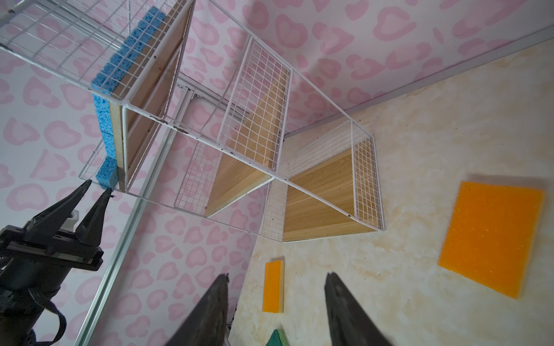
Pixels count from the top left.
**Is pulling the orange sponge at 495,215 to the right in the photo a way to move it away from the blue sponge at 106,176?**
yes

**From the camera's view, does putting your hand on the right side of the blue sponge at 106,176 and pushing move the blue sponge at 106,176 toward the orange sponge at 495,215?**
no

